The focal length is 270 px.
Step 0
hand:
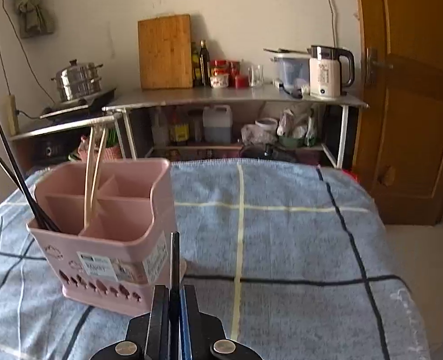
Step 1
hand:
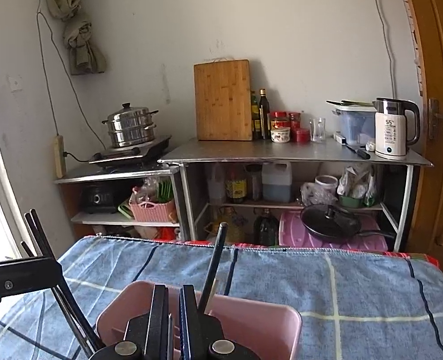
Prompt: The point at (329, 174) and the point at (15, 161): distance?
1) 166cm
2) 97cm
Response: 1

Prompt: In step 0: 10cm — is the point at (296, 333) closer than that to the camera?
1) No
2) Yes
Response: 1

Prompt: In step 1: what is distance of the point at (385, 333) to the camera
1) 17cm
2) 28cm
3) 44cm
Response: 2

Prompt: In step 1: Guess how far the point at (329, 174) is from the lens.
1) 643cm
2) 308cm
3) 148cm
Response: 3

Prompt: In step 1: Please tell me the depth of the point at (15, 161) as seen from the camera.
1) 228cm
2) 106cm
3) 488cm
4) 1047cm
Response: 2

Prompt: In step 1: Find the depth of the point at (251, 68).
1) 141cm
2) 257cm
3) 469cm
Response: 1

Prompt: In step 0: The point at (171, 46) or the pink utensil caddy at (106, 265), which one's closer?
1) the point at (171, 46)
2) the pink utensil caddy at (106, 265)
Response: 2

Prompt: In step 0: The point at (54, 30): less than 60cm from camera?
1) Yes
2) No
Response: 2

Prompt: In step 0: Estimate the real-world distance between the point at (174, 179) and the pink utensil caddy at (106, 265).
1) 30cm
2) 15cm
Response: 1

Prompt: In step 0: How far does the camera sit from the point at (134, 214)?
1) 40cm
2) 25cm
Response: 2

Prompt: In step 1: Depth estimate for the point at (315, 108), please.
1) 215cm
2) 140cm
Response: 2

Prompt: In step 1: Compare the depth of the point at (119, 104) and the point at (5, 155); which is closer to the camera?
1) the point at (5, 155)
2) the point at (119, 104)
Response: 1

